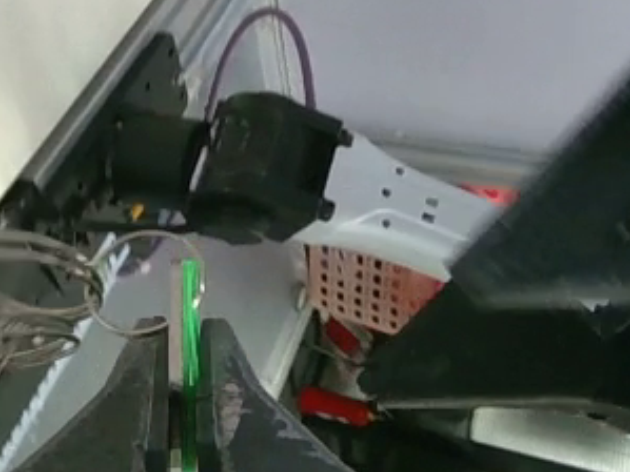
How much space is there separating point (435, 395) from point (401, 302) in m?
0.740

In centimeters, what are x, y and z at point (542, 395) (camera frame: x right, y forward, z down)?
(7.0, 27.3, 5.0)

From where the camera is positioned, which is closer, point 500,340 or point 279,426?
point 279,426

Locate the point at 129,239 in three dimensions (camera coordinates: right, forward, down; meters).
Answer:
(-0.135, 0.587, 0.002)

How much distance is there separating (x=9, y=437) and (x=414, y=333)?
31.4 cm

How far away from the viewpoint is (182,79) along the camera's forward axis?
24.27 inches

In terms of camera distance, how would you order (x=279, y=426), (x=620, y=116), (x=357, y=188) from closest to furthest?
1. (x=279, y=426)
2. (x=620, y=116)
3. (x=357, y=188)

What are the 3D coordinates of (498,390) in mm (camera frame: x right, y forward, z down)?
(56, 269, 48)

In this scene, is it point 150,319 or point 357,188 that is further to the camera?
point 150,319

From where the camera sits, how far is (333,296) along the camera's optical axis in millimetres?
1048

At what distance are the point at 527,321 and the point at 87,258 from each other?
32.9cm

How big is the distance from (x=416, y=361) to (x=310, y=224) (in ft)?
0.718

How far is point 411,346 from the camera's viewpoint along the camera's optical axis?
0.886 ft

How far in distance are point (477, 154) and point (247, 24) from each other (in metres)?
0.272

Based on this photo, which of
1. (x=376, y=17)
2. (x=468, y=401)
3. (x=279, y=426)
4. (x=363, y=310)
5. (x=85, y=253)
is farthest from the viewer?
(x=363, y=310)

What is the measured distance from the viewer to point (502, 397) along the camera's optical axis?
269mm

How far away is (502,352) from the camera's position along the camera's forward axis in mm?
275

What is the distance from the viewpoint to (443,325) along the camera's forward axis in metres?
0.275

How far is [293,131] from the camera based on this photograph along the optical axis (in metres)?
0.475

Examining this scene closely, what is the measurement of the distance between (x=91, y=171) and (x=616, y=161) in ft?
1.217

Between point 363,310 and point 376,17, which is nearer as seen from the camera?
point 376,17

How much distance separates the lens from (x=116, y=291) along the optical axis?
1.927 feet

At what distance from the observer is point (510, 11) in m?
0.739
